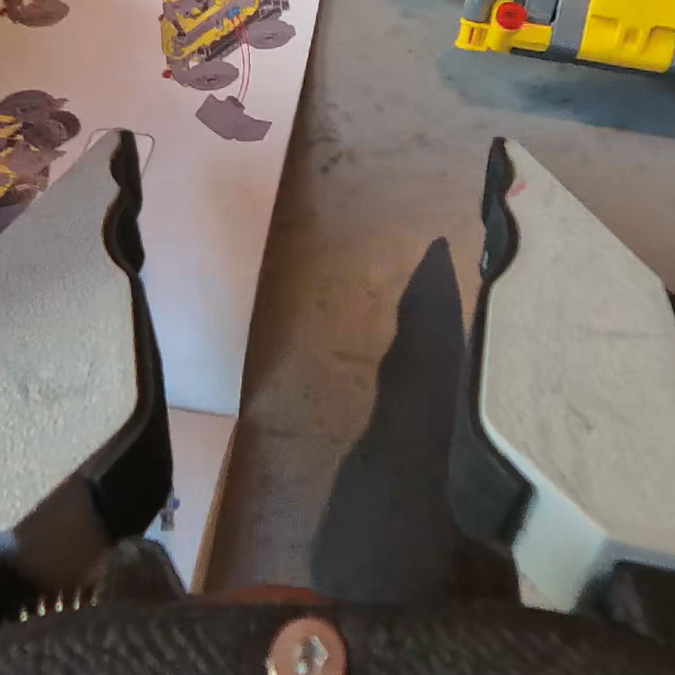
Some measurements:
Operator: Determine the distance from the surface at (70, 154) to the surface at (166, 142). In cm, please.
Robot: 2.6 centimeters
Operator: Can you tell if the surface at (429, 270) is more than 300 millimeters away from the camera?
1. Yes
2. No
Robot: 2. No
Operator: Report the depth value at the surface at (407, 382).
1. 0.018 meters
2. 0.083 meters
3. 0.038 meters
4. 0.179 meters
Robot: 4. 0.179 meters
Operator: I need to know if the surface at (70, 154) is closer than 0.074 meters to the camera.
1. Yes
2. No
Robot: 2. No
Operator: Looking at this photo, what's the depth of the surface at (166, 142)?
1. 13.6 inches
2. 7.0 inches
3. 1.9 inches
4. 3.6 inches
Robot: 2. 7.0 inches
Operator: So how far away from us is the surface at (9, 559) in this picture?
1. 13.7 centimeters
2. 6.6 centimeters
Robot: 2. 6.6 centimeters
